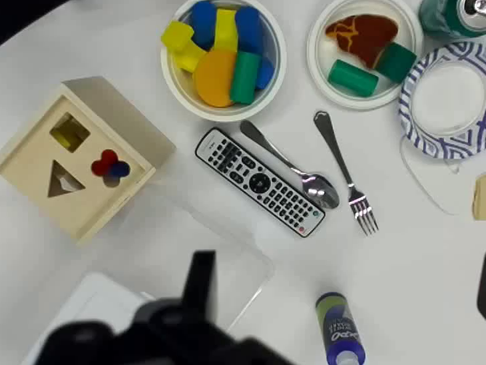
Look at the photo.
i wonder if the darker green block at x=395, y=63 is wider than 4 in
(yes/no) no
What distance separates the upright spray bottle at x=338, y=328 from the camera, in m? Maybe 0.646 m.
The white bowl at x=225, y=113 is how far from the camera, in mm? 634 mm, roughly.
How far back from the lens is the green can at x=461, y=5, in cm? 52.9 cm, roughly.
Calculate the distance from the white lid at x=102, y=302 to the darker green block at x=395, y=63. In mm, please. About 484 mm apart.
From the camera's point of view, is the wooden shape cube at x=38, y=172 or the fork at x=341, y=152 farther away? It would be the fork.
